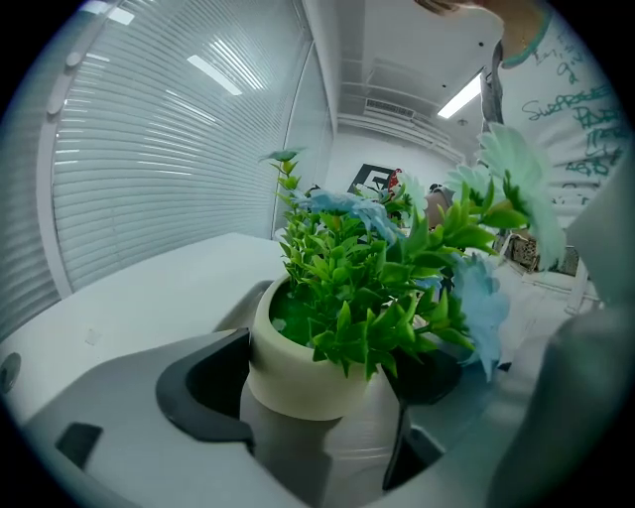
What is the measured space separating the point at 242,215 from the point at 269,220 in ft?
1.03

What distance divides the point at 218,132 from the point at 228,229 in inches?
16.96

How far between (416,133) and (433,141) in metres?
0.40

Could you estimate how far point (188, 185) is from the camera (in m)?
0.39

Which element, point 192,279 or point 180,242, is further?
point 180,242

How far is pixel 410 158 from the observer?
2.66 metres

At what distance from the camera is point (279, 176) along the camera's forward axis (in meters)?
0.97

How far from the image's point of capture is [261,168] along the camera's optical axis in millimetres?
768

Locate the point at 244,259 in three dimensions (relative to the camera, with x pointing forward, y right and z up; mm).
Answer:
(368, -190, -10)

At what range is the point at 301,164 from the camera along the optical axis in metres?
1.34

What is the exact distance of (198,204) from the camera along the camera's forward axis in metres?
0.46

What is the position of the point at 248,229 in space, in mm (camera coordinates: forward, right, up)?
(825, -404, 153)

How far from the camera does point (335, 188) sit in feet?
9.77

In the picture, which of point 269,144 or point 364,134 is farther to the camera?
point 364,134

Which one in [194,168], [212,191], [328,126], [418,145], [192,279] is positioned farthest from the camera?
[418,145]

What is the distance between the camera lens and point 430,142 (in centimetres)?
219.1

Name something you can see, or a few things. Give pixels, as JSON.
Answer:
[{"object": "pot", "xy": [298, 368]}]

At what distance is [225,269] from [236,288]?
82 mm
